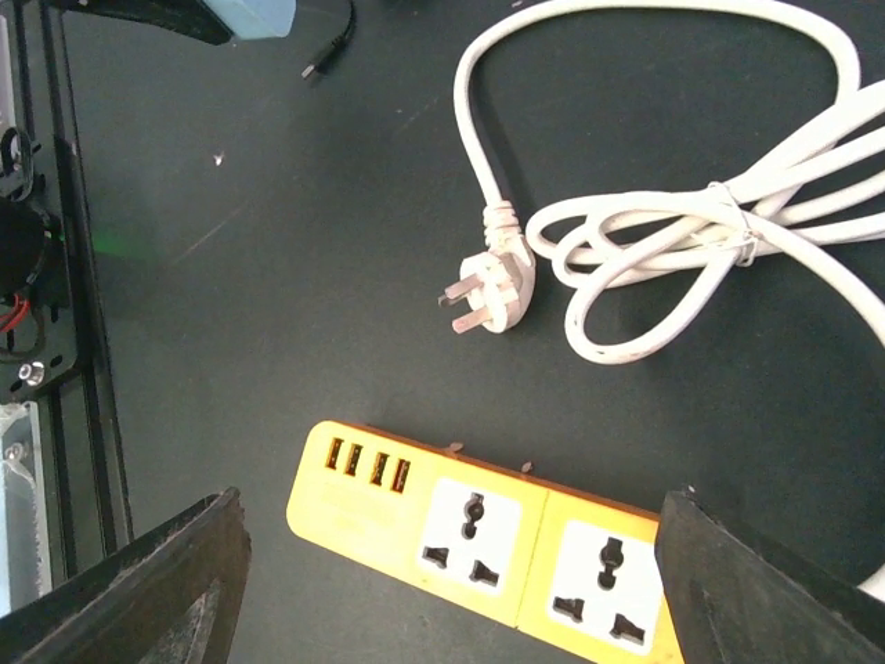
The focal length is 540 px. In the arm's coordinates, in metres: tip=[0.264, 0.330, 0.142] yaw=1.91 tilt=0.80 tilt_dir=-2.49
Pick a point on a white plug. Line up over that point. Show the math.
White plug: at (495, 284)
Where the gripper would land: (543, 510)
Error right in the picture ≈ -0.014 m
Error up in the picture ≈ 0.087 m
Picture right, in the arm's axes = (cos(yaw), sin(yaw)) = (cos(1.91), sin(1.91)) = (-0.333, 0.943)
Picture up, in the arm's axes = (-sin(yaw), cos(yaw)) = (-0.943, -0.333)
Move = error right × picture right + error up × picture up = -0.014 × (-0.333, 0.943) + 0.087 × (-0.943, -0.333) = (-0.077, -0.042) m
Goal = tip + move = (0.264, 0.330) + (-0.077, -0.042) = (0.187, 0.288) m
Length of the move = √((-0.077)² + (-0.042)²) = 0.088 m
Lined up before the move (within 0.02 m)? 0.088 ≥ 0.02, so no
